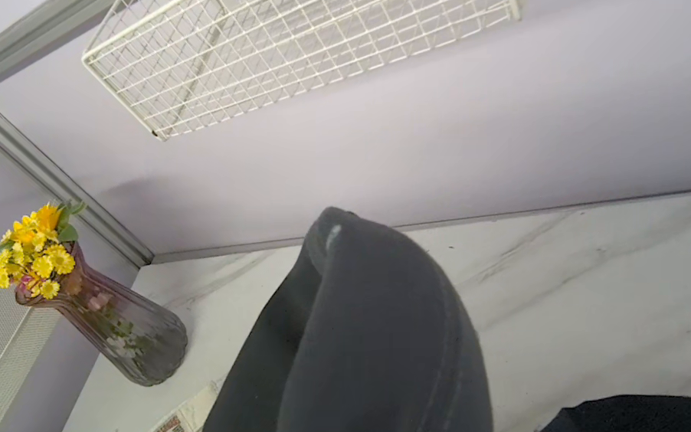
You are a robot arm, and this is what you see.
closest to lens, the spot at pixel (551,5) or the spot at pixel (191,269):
spot at pixel (551,5)
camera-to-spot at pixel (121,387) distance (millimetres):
714
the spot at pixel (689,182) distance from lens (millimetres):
528
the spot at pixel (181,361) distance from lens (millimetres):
686
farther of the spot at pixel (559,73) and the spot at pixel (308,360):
spot at pixel (559,73)
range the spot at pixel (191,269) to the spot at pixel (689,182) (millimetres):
641
